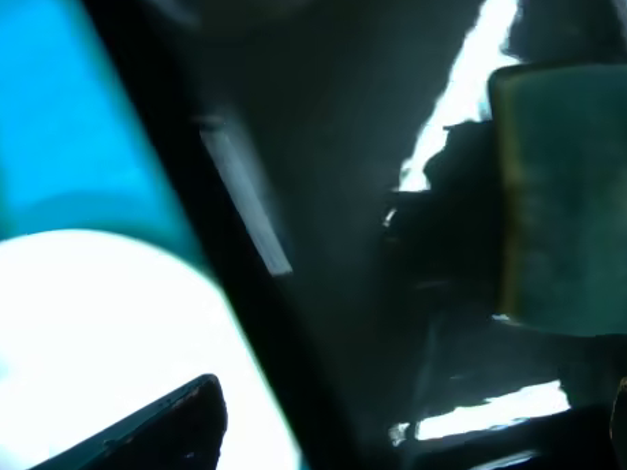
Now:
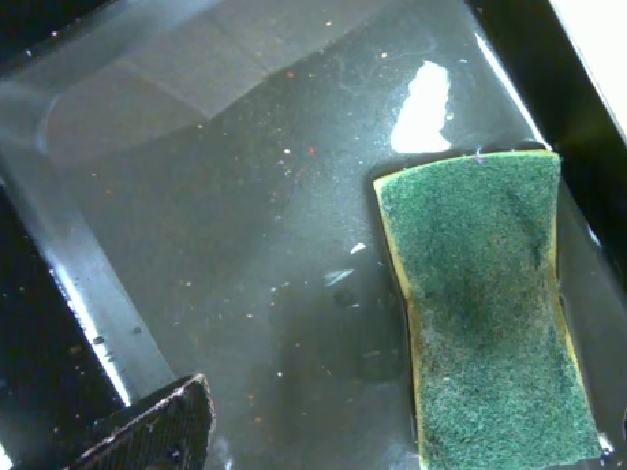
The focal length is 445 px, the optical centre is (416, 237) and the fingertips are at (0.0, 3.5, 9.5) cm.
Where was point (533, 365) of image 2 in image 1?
[614, 254]
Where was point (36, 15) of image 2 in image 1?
out of view
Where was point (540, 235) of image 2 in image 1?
out of view
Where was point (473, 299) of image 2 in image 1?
[573, 193]
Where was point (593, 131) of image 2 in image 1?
out of view
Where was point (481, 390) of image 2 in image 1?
[566, 268]
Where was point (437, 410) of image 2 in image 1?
[527, 281]
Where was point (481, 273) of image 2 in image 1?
[584, 173]
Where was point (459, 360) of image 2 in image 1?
[552, 242]
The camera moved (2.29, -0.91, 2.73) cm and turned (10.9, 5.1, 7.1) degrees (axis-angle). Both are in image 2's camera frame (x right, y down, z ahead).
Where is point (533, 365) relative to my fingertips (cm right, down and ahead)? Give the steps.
Match in image 1: (614, 254)
Lens distortion: small
Corrected for the turn = (614, 254) rotated by (-10.9, -5.1, -7.1) degrees = (577, 316)
Shift in y = 316 − 365 = -49 px
Pixels from centre = 316 − 237 = 79 px
Depth = (focal length × move down − pixels from centre × move ahead) ÷ shift = (445 × (-0.91) − 79 × 2.73) ÷ (-49) = (-404.95 − 215.67) ÷ (-49) = -620.62 ÷ (-49) = 12.7 cm
Right of the camera = (x − centre x) × depth ÷ focal length = (533 − 416) × 12.7 ÷ 445 = 3.3 cm
Down from the camera = (y − centre y) × depth ÷ focal length = (365 − 237) × 12.7 ÷ 445 = 3.7 cm
Offset = (right, down, depth) − fingertips = (3.3, 3.7, 12.7) − (0.0, 3.5, 9.5) = (3.3, 0.2, 3.2) cm
Between the fingers? no
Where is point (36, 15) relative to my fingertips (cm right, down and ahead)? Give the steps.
Match in image 1: out of view, so can't triangulate
Depth ≈ 14.3 cm
Right of the camera ≈ -12.4 cm
Down from the camera ≈ -7.2 cm
Offset = (right, down, depth) − fingertips = (-12.4, -7.2, 14.3) − (0.0, 3.5, 9.5) = (-12.4, -10.7, 4.8) cm
Between the fingers? no
